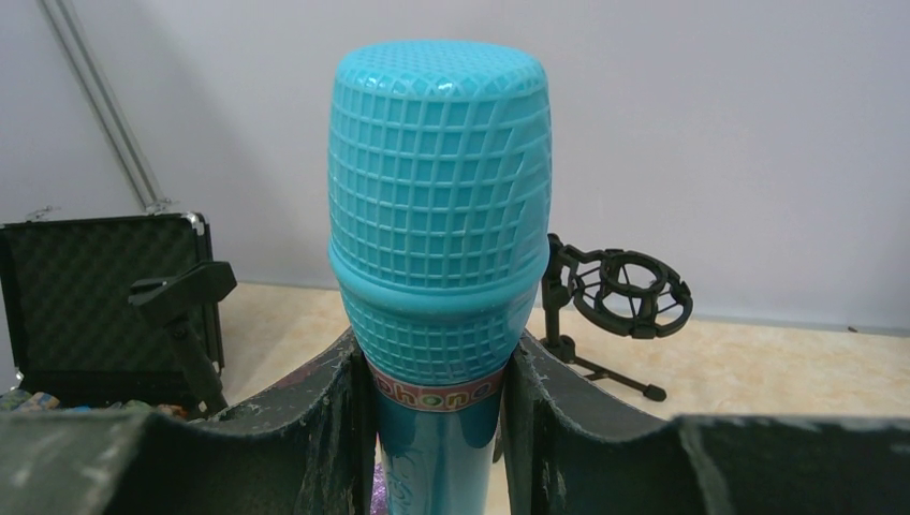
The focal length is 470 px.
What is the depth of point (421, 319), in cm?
8.5
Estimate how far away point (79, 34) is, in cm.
71.3
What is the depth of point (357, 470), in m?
0.09
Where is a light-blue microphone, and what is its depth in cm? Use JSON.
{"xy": [440, 102], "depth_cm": 6.8}
